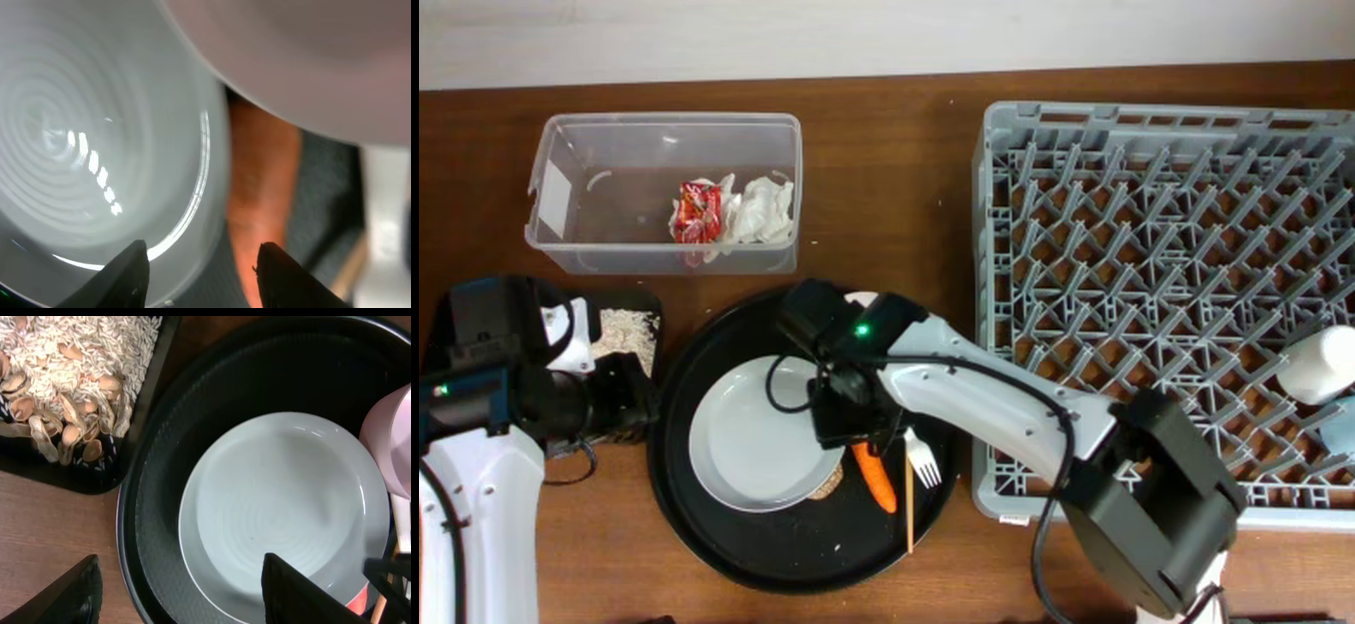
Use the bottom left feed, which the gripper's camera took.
- the round tray @ <153, 521> offset from gripper (L/R): 2.7 centimeters left
- the round tray @ <153, 521> approach depth from the fingertips: 12.9 centimeters
